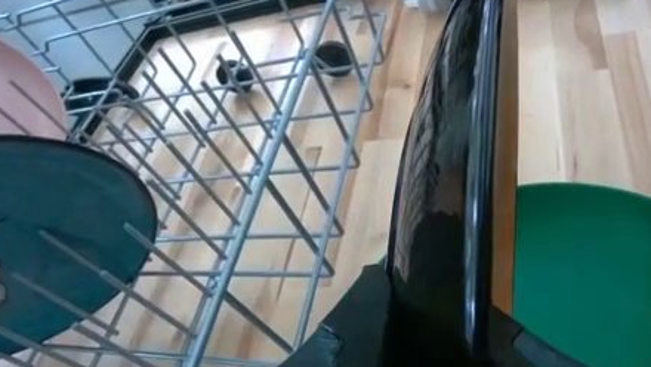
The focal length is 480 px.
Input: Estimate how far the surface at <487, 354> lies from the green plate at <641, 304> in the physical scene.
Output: roughly 27.0 cm
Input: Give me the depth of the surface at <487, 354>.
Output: roughly 6.4 cm
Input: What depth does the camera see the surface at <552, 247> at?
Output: roughly 31.1 cm
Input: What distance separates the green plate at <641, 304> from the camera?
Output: roughly 27.0 cm
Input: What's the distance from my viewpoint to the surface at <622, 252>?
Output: roughly 28.8 cm
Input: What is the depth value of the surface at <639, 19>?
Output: roughly 42.7 cm
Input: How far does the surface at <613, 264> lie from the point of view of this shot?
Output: roughly 28.8 cm
